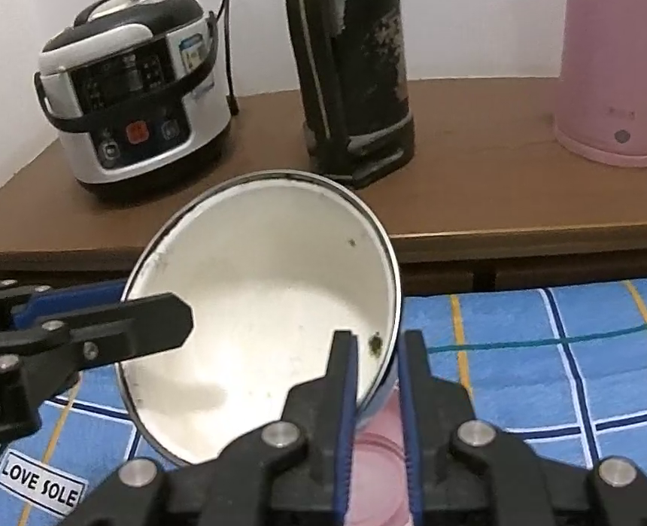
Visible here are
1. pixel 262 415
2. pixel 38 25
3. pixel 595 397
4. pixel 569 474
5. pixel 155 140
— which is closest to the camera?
pixel 569 474

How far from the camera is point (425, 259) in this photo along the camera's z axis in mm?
377

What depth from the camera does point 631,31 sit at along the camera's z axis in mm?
318

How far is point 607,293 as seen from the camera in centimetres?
33.4

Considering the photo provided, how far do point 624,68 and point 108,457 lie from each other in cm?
55.6

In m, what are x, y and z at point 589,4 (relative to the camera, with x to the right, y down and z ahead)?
(0.250, -0.244, 0.333)

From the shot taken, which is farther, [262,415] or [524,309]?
[524,309]

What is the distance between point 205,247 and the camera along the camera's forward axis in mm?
178

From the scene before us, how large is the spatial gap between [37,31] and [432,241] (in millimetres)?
798

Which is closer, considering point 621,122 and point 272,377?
point 272,377

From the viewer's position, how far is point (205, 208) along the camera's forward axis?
171 mm

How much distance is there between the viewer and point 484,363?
31.0 cm

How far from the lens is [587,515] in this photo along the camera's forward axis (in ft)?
0.204

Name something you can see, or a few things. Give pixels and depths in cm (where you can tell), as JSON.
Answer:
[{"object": "blue checked cloth", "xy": [596, 377], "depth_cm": 27.7}, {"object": "pink bowl", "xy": [378, 497]}]

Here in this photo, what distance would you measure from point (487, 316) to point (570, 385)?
89 mm

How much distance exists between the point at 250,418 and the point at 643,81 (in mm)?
443

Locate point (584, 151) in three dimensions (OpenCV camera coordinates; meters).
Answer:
(0.272, -0.114, 0.416)

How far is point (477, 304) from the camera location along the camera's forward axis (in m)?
0.356
